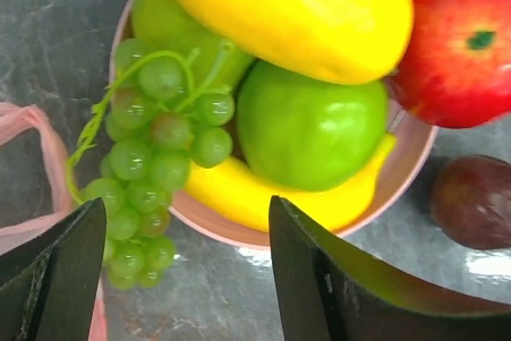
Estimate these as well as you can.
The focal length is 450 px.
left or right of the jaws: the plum Looks like right.
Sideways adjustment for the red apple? 0.128 metres right.
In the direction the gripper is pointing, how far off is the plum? Looks like 0.055 metres.
